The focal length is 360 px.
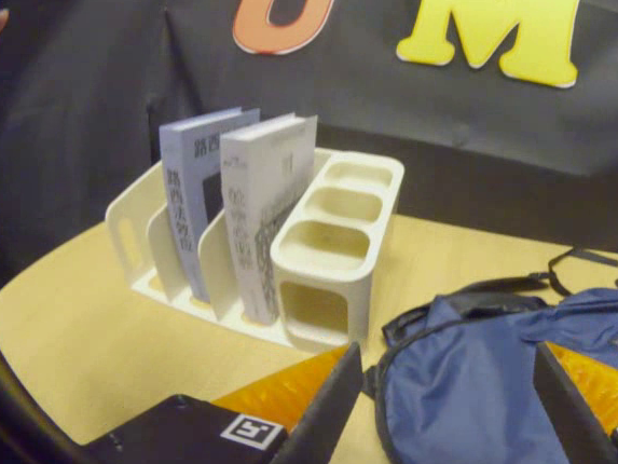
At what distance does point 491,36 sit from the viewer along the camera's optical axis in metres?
0.507

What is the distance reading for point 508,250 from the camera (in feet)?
1.996

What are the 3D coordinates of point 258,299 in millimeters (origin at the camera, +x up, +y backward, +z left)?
(-90, -427, 66)

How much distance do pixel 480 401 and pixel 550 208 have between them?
1.644ft

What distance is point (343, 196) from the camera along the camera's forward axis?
0.460 meters

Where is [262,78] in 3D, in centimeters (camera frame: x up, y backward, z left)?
(40.2, -78.0, 13.9)

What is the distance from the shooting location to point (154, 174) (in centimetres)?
48.6

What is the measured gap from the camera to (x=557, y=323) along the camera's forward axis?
1.150 ft

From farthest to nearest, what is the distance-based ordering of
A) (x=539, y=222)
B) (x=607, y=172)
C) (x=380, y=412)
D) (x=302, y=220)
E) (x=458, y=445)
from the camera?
(x=539, y=222) > (x=607, y=172) > (x=302, y=220) > (x=380, y=412) > (x=458, y=445)

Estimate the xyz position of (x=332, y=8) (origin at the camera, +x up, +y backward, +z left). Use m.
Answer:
(0.553, -0.651, 0.000)

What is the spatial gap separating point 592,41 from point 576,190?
34.1 cm

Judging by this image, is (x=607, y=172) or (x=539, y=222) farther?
(x=539, y=222)

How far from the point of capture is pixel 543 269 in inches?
21.29

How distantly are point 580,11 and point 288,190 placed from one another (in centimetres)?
62.3

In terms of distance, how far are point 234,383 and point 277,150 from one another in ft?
0.990

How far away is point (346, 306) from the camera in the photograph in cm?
37.2

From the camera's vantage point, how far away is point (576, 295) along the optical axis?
384 mm

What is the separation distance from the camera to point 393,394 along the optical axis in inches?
12.91

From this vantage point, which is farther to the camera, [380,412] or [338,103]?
[338,103]

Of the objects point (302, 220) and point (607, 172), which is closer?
point (302, 220)

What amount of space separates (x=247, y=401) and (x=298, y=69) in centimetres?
79.4

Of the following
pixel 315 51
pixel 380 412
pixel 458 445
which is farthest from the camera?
pixel 315 51

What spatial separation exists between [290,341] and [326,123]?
536 millimetres
